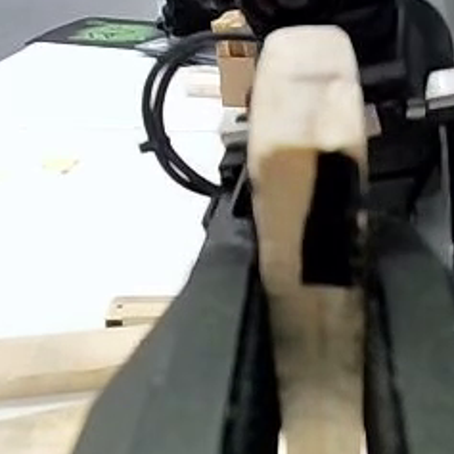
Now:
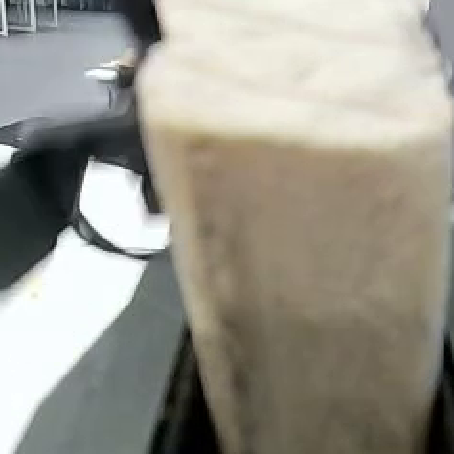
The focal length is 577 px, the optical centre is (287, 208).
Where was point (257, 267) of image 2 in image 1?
moved
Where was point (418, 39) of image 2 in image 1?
moved
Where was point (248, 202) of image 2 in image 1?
moved
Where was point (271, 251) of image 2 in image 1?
moved
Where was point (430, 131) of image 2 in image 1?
moved
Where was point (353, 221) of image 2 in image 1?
moved
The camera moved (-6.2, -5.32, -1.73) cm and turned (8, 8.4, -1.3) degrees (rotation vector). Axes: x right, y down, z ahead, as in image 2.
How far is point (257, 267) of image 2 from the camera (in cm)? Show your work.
Same point in image 1: it moved, so can't triangulate
Estimated depth ≈ 5.4 cm
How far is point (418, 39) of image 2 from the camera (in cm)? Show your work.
Same point in image 1: it moved, so can't triangulate
Estimated depth ≈ 6.2 cm
